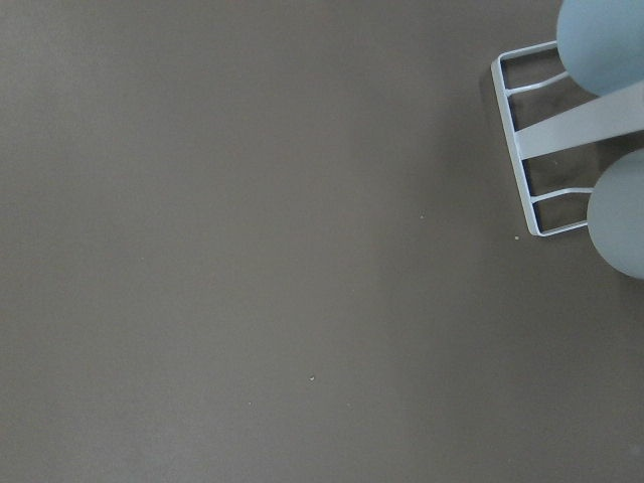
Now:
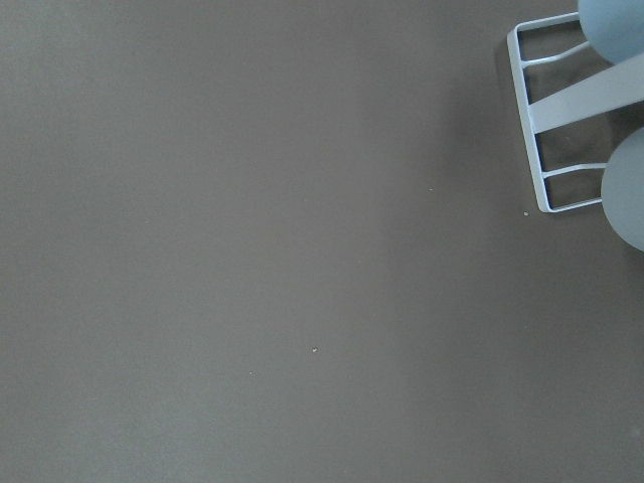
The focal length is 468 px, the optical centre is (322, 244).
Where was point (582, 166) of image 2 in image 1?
[569, 190]
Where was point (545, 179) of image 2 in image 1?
[534, 204]
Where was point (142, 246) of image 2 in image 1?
[139, 280]
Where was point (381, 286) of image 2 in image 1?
[376, 313]
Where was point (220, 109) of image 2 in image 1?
[213, 144]
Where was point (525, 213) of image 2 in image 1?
[516, 238]
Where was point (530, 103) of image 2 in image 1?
[516, 129]
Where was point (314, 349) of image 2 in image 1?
[312, 378]
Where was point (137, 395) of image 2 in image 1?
[138, 428]
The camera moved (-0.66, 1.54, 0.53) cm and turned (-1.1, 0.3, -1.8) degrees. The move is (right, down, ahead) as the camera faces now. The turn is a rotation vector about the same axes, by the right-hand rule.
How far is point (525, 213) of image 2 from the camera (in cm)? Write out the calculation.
Same point in image 1: (516, 238)
Lens distortion: small
Without the rotation = (516, 238) rotated by (1.1, -0.3, 1.8) degrees = (513, 235)
Shift in y = 235 − 213 = 22 px
Pixels from centre = 235 − 244 = -9 px
Depth = (focal length × move down − pixels from centre × move ahead) ÷ shift = (468 × 1.54 − (-9) × 0.53) ÷ 22 = (720.72 − (-4.77)) ÷ 22 = 725.49 ÷ 22 = 33.0 cm
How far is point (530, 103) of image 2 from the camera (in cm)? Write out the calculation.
Same point in image 1: (516, 129)
Lens distortion: small
Without the rotation = (516, 129) rotated by (1.1, -0.3, 1.8) degrees = (518, 126)
Shift in y = 126 − 103 = 23 px
Pixels from centre = 126 − 244 = -118 px
Depth = (focal length × move down − pixels from centre × move ahead) ÷ shift = (468 × 1.54 − (-118) × 0.53) ÷ 23 = (720.72 − (-62.54)) ÷ 23 = 783.26 ÷ 23 = 34.1 cm
